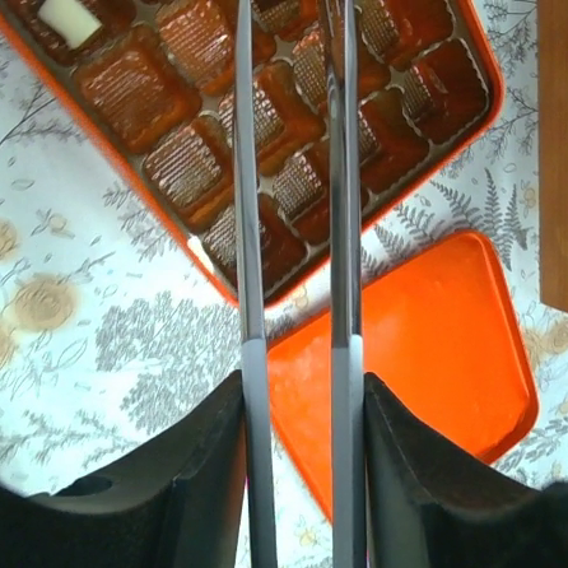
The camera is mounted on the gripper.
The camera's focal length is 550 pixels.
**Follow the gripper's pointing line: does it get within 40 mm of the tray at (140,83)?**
no

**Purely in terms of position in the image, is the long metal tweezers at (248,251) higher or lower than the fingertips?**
higher

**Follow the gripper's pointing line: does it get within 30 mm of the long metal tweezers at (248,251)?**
no

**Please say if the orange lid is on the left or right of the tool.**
right

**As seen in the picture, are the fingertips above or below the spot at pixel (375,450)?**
above

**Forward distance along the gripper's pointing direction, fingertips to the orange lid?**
around 148 mm

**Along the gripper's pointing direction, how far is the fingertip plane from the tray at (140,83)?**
around 150 mm

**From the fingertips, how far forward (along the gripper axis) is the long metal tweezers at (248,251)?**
around 10 mm

